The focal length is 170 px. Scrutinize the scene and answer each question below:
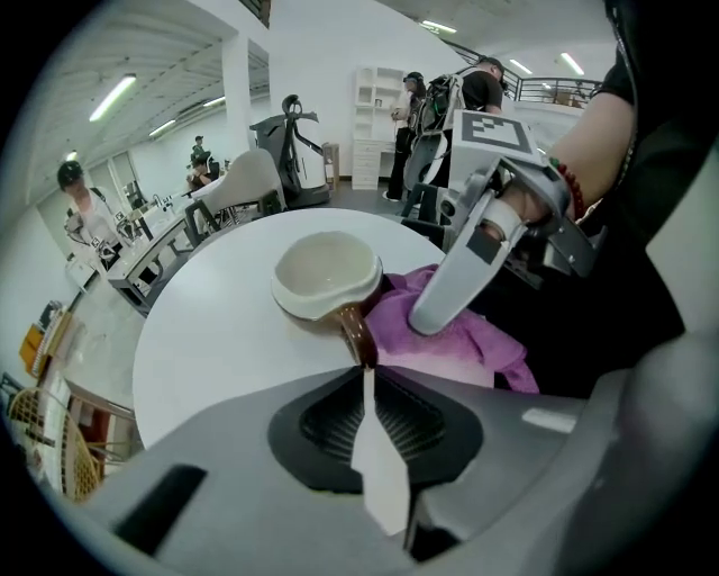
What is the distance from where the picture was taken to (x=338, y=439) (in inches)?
2.81

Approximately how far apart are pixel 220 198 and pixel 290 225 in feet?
2.793

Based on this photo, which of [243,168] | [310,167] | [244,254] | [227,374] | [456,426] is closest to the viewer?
[456,426]

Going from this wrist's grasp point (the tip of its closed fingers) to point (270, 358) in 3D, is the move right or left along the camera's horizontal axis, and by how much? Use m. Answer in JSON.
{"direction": "left", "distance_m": 0.110}

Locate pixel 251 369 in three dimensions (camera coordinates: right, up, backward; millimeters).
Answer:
(-121, -88, -149)

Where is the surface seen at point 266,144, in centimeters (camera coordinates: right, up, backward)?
(-100.2, 144.5, -127.0)

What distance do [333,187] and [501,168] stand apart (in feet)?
9.031

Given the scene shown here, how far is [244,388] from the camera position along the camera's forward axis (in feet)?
0.441

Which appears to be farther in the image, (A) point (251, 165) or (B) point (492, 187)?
(A) point (251, 165)

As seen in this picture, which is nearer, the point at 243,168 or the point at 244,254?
the point at 244,254

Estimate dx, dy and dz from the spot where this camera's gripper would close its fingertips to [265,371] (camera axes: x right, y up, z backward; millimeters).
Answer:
(-111, -35, -40)

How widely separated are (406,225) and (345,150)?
9.488 feet

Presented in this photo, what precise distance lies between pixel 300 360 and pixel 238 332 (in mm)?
88

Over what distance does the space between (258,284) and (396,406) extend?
0.231 m

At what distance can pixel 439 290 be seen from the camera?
0.325 ft

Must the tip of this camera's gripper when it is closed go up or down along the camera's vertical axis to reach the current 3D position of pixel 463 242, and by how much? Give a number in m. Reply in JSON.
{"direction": "up", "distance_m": 0.079}

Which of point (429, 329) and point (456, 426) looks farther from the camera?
point (429, 329)

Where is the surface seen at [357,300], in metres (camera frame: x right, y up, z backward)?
(-0.006, -0.011, -0.124)

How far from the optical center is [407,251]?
0.963 ft

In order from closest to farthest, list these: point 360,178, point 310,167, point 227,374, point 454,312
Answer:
point 454,312
point 227,374
point 310,167
point 360,178

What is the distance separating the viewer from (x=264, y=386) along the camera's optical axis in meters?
0.140

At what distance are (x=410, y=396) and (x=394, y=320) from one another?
56 millimetres

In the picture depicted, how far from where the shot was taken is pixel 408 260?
10.96 inches

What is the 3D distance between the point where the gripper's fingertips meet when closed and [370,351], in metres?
0.010

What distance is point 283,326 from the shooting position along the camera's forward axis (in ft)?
0.607

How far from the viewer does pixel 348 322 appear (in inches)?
4.57

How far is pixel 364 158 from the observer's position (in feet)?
7.349
